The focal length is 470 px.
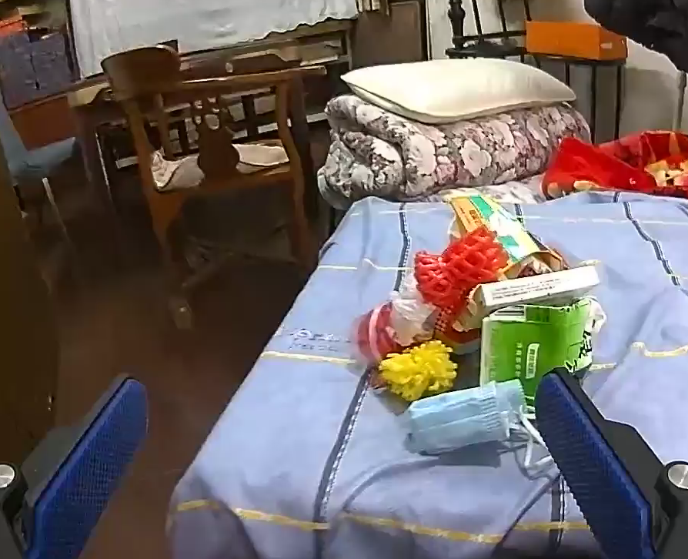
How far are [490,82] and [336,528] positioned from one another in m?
1.329

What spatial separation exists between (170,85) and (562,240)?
0.937m

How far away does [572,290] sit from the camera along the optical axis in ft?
1.029

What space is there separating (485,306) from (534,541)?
158 mm

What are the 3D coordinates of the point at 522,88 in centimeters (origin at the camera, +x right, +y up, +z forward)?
(55.1, 57.9, 130.9)

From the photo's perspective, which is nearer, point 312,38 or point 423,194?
point 423,194

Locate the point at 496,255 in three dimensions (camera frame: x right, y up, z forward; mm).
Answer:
(105, 16, 317)

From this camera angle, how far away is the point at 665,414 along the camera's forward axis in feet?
0.914

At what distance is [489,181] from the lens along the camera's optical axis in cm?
124.5

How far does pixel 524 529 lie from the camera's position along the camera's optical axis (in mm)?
240

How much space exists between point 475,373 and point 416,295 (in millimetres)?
73

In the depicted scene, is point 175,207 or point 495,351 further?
point 175,207

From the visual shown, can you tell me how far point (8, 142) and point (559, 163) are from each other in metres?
2.485

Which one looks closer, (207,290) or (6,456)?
(6,456)

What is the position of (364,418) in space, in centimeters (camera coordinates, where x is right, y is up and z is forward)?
(1.4, -10.0, 33.3)

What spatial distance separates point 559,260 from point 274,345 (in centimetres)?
25.4

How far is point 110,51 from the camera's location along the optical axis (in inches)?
100.13

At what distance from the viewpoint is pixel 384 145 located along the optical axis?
47.23 inches

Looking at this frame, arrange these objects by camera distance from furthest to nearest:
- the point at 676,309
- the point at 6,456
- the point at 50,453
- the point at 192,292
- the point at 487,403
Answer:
the point at 192,292 > the point at 6,456 > the point at 676,309 > the point at 487,403 > the point at 50,453

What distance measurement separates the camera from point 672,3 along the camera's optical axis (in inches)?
26.07

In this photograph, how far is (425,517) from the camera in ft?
0.846

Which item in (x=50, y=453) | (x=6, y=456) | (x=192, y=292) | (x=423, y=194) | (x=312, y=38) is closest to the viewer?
(x=50, y=453)

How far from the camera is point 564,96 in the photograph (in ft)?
4.498
